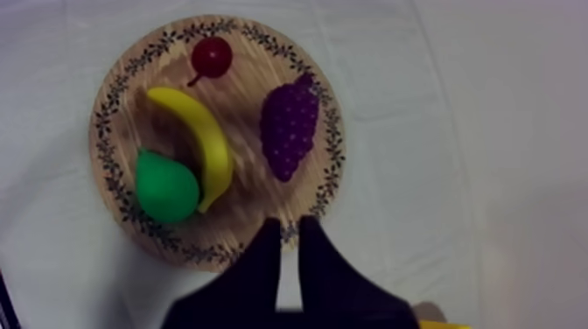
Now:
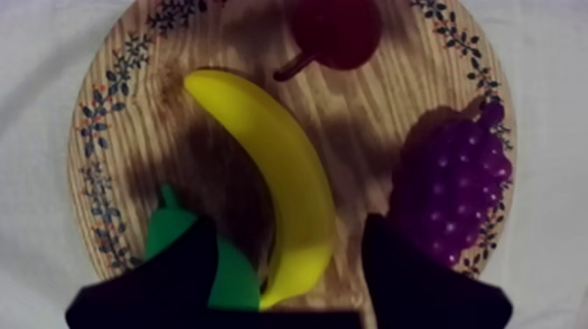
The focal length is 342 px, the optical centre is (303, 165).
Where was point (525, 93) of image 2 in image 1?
[335, 69]
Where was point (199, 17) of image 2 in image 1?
[149, 64]
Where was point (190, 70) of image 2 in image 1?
[148, 89]
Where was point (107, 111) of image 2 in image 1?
[109, 114]
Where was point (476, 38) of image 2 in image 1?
[291, 47]
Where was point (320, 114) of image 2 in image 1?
[213, 101]
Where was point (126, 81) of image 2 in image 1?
[118, 98]
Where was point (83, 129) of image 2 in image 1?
[97, 124]
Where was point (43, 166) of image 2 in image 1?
[71, 150]
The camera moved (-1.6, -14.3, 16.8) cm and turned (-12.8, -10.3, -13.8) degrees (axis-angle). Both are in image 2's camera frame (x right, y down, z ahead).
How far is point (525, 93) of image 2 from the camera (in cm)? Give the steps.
In image 1: (335, 69)
Lens distortion: too large to triangulate
Estimated depth ≈ 22.6 cm
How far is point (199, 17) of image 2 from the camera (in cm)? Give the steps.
In image 1: (149, 64)
Lens distortion: too large to triangulate
Estimated depth ≈ 16.9 cm
